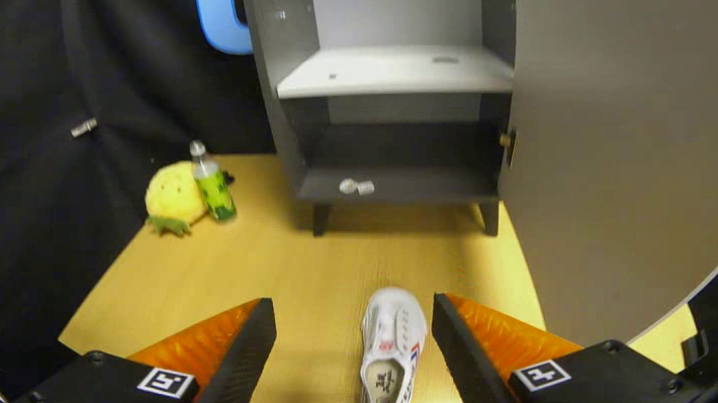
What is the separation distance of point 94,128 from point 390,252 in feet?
2.743

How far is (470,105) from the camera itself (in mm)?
659

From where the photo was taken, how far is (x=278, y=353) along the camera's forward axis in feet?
1.357

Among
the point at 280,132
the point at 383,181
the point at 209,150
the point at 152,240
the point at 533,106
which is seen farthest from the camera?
the point at 209,150

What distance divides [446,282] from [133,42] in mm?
916

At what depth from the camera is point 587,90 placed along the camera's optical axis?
21.5 centimetres

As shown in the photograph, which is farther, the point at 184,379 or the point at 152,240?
the point at 152,240

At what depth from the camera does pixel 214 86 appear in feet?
2.370

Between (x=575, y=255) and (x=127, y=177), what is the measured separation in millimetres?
1007

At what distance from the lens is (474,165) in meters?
0.548

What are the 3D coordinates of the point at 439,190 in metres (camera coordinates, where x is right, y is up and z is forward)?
(0.125, 0.018, 0.507)

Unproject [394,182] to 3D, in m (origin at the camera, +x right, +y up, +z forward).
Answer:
(0.058, 0.035, 0.534)

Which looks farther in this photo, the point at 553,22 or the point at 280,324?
the point at 280,324

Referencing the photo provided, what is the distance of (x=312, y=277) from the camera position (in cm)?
53.5

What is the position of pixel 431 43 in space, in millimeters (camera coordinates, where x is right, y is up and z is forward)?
(145, 352, 572)

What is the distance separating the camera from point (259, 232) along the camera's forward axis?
2.108 feet

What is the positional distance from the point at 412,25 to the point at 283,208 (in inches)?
20.17

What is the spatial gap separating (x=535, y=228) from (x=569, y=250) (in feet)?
0.272

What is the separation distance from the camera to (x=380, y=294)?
1.456ft

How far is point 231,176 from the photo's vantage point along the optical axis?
825 mm

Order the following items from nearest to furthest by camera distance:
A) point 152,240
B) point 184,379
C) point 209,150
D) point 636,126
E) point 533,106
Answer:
point 184,379 < point 636,126 < point 533,106 < point 152,240 < point 209,150

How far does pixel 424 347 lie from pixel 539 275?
18.6 cm

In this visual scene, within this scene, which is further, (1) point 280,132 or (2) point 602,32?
(1) point 280,132
